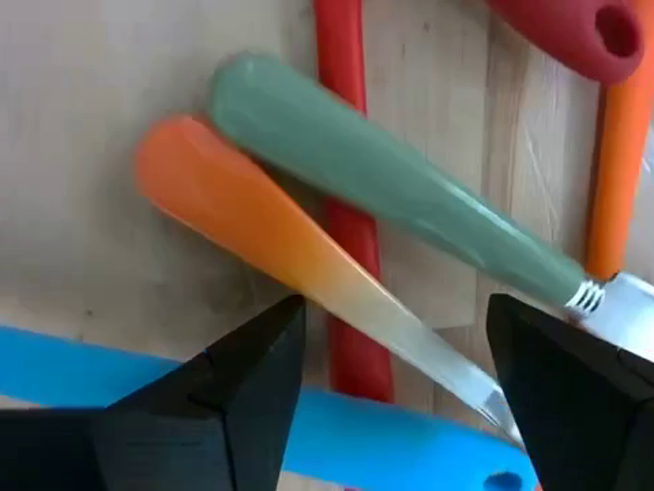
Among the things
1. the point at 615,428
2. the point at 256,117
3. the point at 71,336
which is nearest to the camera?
the point at 615,428

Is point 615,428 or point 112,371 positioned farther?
point 112,371

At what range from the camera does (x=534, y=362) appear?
0.264 feet

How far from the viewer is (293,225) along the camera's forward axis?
9.6cm

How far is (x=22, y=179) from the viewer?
103 millimetres

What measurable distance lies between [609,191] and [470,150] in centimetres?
4.1

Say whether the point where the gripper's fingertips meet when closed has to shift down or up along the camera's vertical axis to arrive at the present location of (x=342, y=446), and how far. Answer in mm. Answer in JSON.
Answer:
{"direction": "down", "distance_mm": 30}

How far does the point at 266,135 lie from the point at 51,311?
0.068 metres

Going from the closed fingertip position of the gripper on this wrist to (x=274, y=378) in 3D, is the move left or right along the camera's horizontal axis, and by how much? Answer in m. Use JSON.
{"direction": "left", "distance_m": 0.029}

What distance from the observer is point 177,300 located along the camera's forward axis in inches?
4.45

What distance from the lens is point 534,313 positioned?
0.294 feet

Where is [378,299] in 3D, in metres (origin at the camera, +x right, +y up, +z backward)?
(0.012, -0.013, -0.103)

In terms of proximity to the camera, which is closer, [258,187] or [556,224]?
[258,187]

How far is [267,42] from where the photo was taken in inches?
3.95

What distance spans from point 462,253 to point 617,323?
0.049m

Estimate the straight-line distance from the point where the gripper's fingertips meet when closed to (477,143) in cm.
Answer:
4.9

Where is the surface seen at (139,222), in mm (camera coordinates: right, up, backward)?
(-43, 5, -107)

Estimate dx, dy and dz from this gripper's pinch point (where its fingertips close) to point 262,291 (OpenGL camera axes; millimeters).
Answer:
(-36, 6, -6)

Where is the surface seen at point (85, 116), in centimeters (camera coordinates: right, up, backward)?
(-5.3, 2.8, -10.1)

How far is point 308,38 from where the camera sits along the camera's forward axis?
3.97 inches

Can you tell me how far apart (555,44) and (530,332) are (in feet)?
0.215

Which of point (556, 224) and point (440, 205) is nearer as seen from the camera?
point (440, 205)

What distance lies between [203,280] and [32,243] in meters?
0.038

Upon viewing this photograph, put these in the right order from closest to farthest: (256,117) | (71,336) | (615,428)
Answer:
(615,428) → (256,117) → (71,336)

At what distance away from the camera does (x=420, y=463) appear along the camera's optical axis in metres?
0.106

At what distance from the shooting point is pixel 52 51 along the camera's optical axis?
3.81 inches

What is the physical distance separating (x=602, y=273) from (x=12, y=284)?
0.499 ft
